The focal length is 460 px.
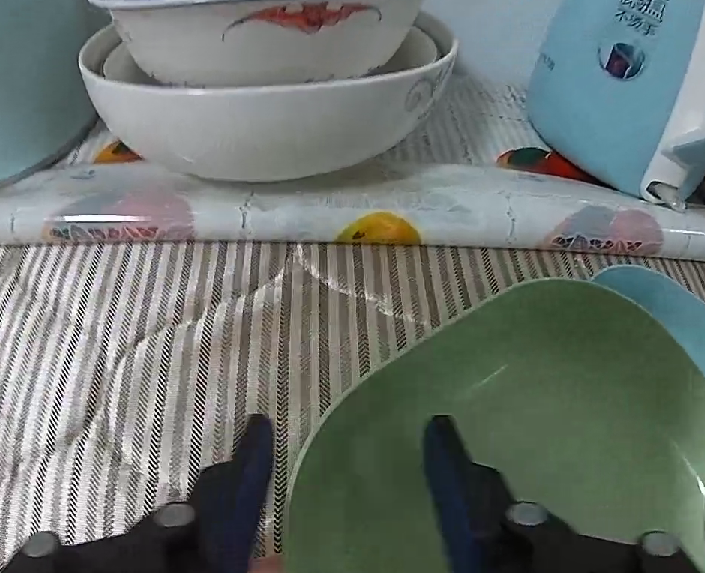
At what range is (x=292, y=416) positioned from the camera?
16.9 cm

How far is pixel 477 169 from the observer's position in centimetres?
24.5

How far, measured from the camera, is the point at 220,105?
5.96 inches

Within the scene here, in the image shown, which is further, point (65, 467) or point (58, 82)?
point (58, 82)

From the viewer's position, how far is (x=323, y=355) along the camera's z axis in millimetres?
185

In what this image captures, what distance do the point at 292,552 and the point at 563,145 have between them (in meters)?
0.28

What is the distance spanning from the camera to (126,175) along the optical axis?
0.21 metres

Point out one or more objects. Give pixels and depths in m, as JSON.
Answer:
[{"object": "blue kettle", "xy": [656, 37], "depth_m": 0.188}, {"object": "large white bowl", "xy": [266, 119], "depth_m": 0.160}, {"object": "green plate", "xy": [544, 450], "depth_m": 0.145}, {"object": "patterned bowl", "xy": [266, 7], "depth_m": 0.141}]

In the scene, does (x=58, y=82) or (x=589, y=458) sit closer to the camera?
(x=589, y=458)

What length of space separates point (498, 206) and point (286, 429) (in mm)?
140

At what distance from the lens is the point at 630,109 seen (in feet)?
0.73

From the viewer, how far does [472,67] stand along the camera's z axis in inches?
13.70

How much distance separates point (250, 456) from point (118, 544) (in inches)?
1.55

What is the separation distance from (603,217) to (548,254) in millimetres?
37

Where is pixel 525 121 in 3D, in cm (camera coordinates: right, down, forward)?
(12.8, -12.4, 31.1)

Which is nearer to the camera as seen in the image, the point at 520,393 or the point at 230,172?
the point at 520,393

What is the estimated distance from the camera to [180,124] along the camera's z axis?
16.0 cm

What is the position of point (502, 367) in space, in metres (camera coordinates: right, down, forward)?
(0.049, 0.027, 0.145)
